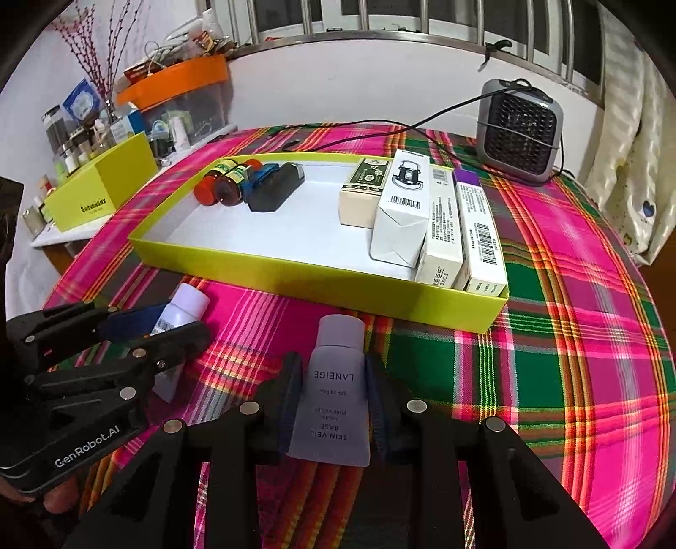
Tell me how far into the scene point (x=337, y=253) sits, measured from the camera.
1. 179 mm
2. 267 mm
1. 179 mm
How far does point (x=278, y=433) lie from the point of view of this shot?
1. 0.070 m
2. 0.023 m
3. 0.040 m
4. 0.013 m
1. 0.070 m
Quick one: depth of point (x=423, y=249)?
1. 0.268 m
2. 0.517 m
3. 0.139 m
3. 0.139 m
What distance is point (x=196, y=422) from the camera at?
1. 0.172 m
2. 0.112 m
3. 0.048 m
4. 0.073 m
2. 0.112 m
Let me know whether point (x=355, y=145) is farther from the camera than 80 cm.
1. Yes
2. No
2. No
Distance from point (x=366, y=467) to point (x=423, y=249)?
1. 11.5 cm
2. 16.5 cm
1. 11.5 cm
